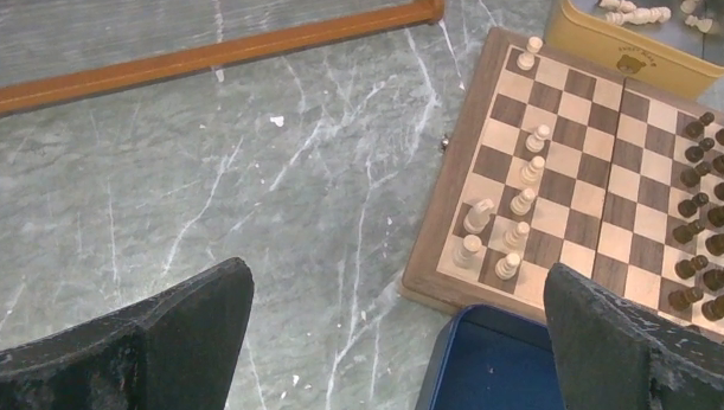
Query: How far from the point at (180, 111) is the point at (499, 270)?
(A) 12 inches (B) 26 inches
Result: A
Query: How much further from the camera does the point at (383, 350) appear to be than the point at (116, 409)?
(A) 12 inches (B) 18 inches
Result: A
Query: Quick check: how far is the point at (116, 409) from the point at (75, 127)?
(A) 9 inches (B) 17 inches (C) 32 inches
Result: B
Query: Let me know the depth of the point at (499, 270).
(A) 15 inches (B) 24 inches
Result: A
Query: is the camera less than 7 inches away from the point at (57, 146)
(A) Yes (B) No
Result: B
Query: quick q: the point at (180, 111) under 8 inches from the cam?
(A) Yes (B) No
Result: B
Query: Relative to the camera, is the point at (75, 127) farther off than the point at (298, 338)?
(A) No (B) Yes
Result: B
